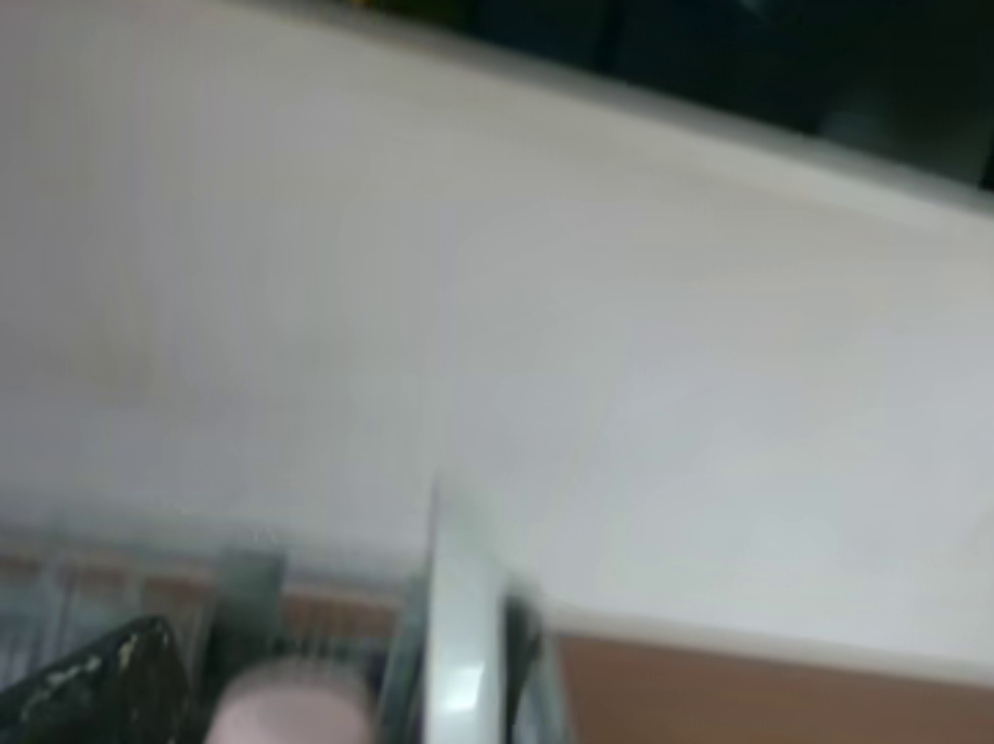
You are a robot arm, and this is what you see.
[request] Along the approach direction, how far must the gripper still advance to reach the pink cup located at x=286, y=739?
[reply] Depth-wise, along the approach, the pink cup located at x=286, y=739 lies in front of the fingers by 14.5 cm.
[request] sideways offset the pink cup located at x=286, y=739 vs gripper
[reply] To line the gripper up with the pink cup located at x=286, y=739, it needs to move 11.9 cm to the left.
